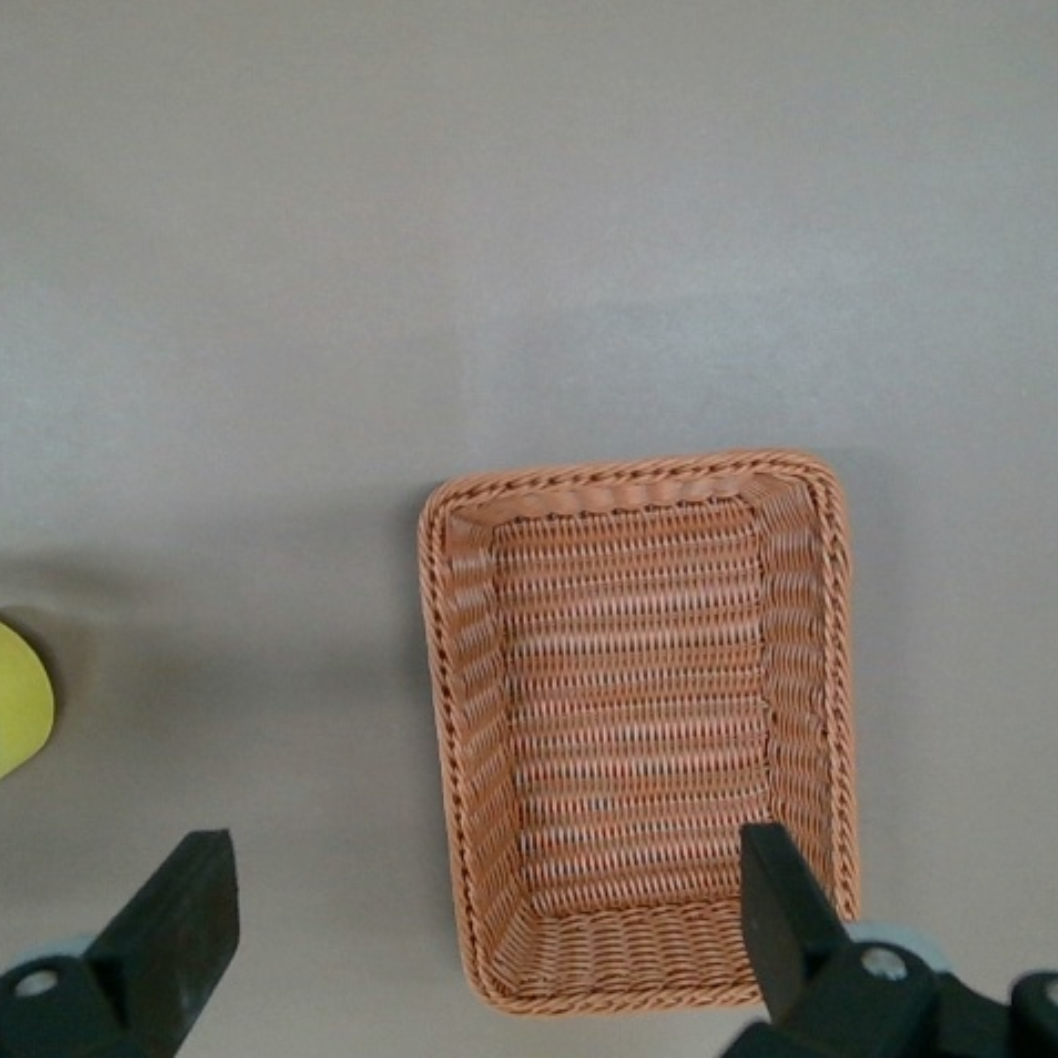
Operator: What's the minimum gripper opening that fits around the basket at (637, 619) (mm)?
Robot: 243
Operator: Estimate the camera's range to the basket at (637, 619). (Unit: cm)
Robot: 55.2
